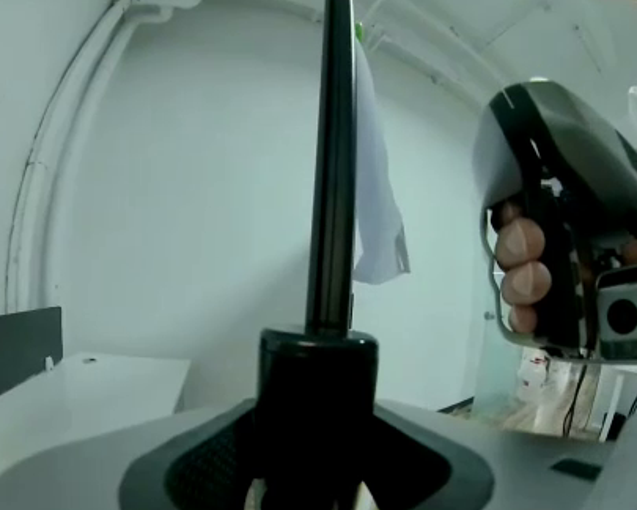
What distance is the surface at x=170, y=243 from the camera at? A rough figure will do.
roughly 1.07 metres
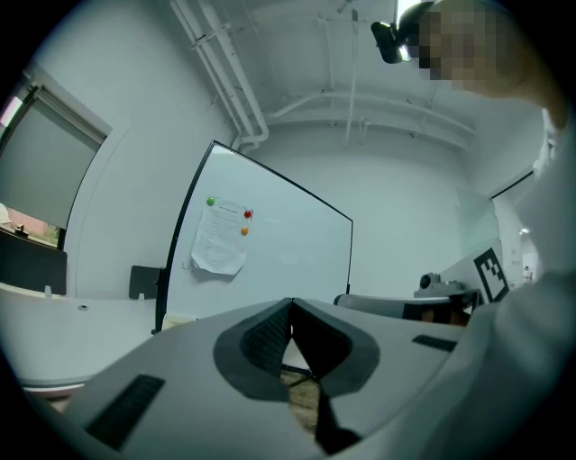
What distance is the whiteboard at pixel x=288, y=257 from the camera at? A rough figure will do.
roughly 0.70 metres
